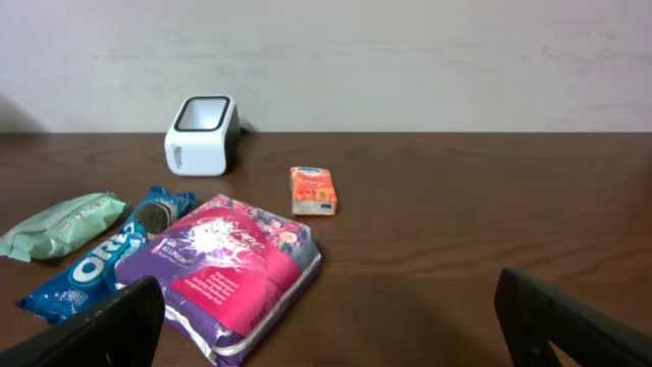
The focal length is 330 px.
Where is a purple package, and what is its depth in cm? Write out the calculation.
Position in the image: (231, 261)
Endpoints: (170, 324), (266, 212)
Apparent size = sqrt((266 - 170)^2 + (324 - 212)^2) = 148 px
True size ≈ 11.9 cm
Distance from the camera = focal length * true size / apparent size = 330 * 11.9 / 148 = 26.5 cm
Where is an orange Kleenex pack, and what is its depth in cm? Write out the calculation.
Position in the image: (313, 189)
Endpoints: (292, 191), (334, 191)
Apparent size = 334 - 292 = 42 px
True size ≈ 4.9 cm
Distance from the camera = focal length * true size / apparent size = 330 * 4.9 / 42 = 38.5 cm
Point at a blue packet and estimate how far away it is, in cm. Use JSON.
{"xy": [85, 283], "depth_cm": 27.7}
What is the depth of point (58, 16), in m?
0.536
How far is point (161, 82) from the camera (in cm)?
58.0
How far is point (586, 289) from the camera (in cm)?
29.2
